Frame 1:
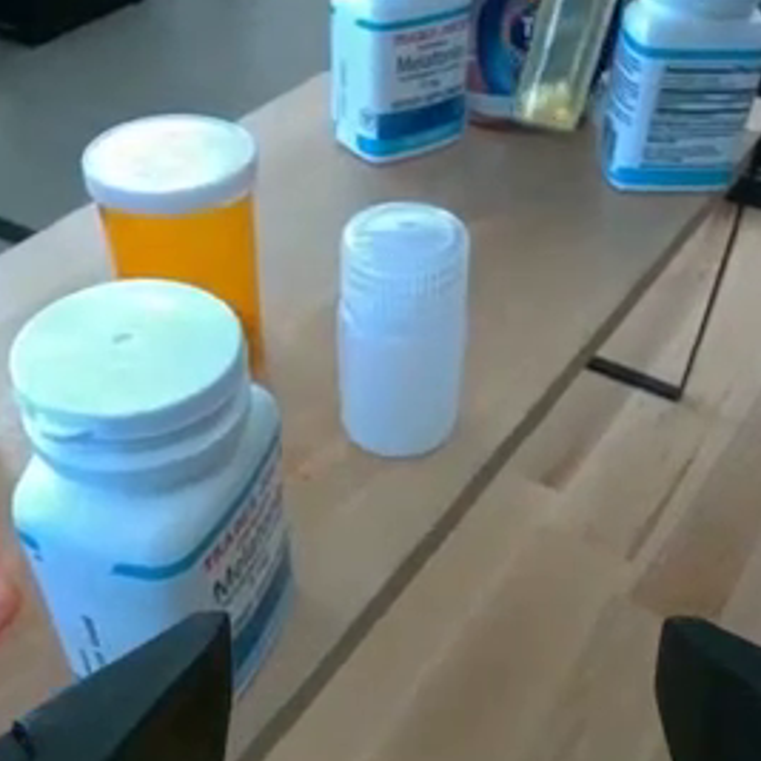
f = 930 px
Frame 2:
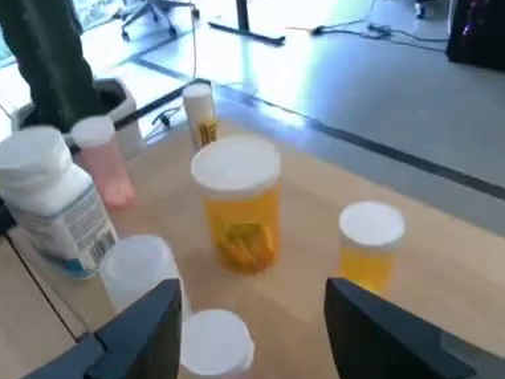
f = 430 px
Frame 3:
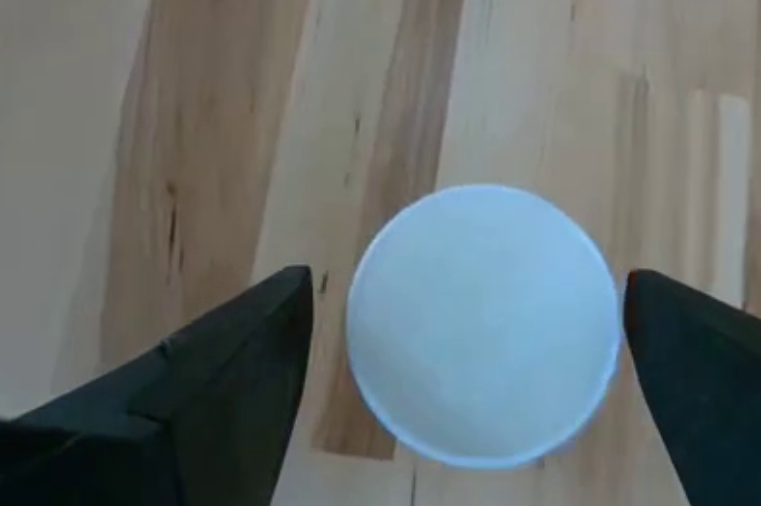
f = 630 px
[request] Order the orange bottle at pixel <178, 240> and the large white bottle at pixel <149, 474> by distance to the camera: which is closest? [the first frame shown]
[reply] the large white bottle
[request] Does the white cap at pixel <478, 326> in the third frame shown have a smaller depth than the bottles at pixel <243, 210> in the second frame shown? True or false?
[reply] true
